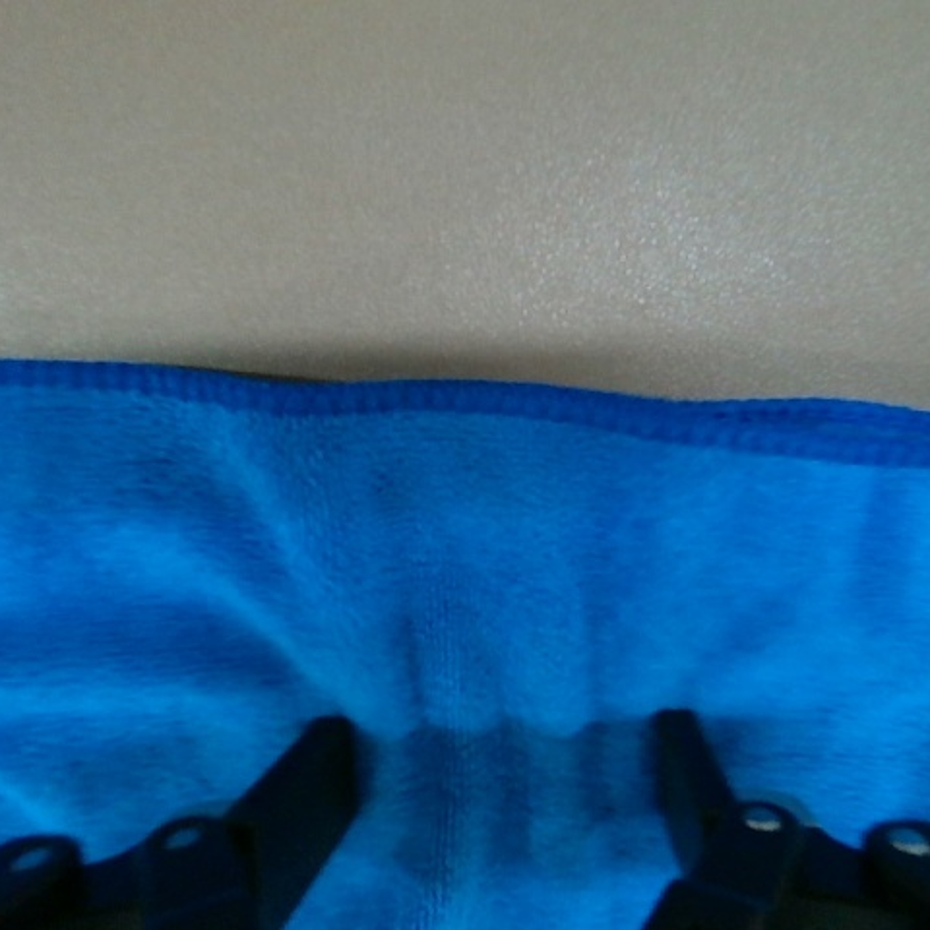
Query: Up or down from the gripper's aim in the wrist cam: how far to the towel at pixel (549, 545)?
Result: 0.049 meters up
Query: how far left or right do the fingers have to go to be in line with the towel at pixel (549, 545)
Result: 0.010 meters right
